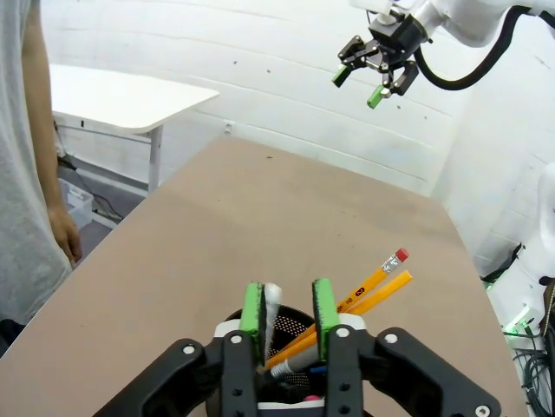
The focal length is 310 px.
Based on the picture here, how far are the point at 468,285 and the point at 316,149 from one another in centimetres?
133.2

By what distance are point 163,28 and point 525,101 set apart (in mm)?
2064

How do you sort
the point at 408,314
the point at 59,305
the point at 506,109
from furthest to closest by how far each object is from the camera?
the point at 506,109 > the point at 408,314 > the point at 59,305

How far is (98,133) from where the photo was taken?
1875 millimetres

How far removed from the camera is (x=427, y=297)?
412 mm

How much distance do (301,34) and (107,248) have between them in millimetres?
1433

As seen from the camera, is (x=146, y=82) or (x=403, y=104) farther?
(x=403, y=104)

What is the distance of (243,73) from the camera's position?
1.537 m

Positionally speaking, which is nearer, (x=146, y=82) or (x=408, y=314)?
(x=408, y=314)

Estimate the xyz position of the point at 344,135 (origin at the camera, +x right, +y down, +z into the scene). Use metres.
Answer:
(0.361, -0.412, 1.627)

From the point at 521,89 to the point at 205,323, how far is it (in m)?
1.900

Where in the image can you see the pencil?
[375, 280]

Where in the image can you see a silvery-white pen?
[270,304]

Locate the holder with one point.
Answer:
[290,324]

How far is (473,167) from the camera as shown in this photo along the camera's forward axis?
1.554 m

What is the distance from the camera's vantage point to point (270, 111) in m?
1.626

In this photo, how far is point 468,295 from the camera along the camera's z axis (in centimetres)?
43.6

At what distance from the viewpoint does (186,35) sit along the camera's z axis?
4.772 feet

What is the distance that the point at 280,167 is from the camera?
66.1 centimetres

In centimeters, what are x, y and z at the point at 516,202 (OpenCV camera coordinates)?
(152.2, -6.4, 159.6)
